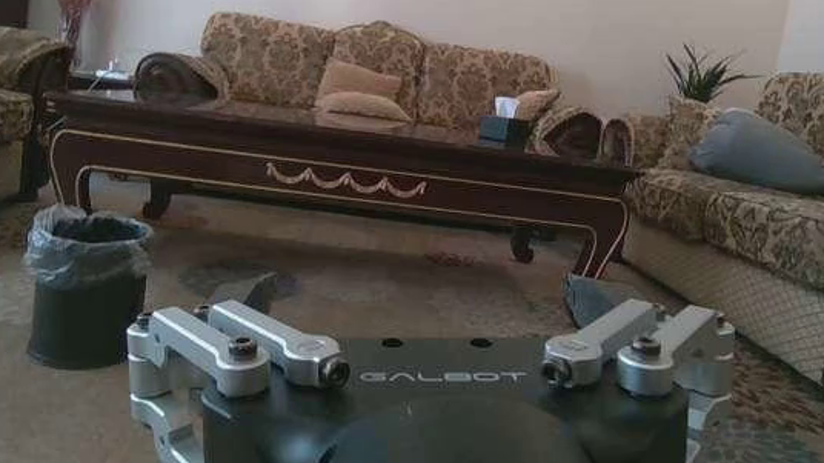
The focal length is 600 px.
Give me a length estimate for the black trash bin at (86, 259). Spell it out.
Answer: thirteen inches
